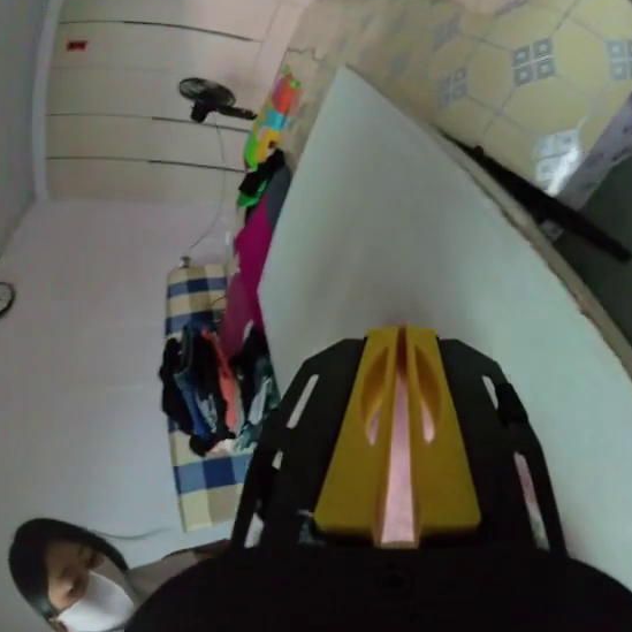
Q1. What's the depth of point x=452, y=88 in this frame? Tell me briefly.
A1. In camera coordinates, point x=452, y=88 has a depth of 448 mm.

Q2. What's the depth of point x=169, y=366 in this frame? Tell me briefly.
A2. From the lens, point x=169, y=366 is about 1070 mm away.

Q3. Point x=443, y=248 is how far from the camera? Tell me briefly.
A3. Point x=443, y=248 is at a depth of 179 mm.

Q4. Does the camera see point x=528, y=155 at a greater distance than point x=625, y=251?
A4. No

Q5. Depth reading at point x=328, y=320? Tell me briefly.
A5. The depth at point x=328, y=320 is 327 mm.

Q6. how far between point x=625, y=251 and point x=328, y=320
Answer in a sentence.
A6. The real-world distance between point x=625, y=251 and point x=328, y=320 is approximately 773 mm.

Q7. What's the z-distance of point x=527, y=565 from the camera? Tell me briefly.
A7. Measured from the camera, point x=527, y=565 is 36 mm away.

